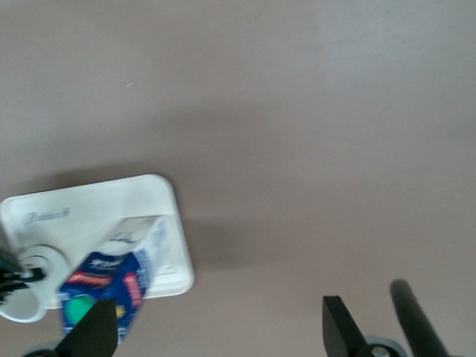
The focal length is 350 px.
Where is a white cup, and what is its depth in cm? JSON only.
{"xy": [27, 305], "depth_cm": 61.3}
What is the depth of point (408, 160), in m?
0.52
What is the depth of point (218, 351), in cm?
65.0
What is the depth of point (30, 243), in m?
0.62
